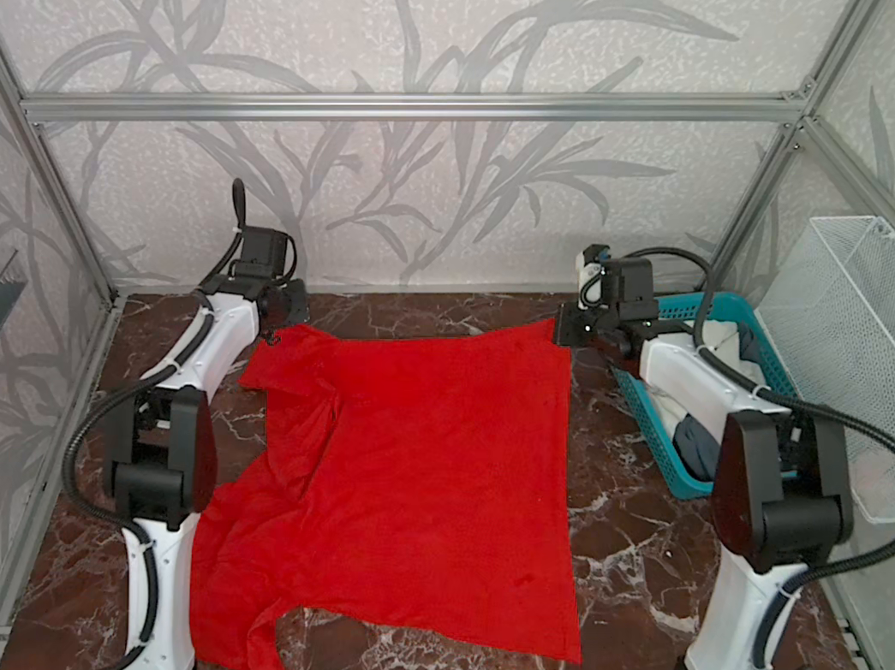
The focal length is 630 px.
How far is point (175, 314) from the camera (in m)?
1.218
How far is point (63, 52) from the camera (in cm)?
92.2
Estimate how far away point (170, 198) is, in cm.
112.1
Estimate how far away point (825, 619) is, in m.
0.851
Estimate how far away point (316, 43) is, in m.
0.917
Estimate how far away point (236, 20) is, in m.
0.895
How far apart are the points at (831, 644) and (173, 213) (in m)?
1.200
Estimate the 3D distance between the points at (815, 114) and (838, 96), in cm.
3.5
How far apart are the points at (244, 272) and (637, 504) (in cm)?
67.6
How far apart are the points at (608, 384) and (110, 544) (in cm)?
84.3
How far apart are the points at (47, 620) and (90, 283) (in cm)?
63.5
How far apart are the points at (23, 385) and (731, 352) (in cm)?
114.6
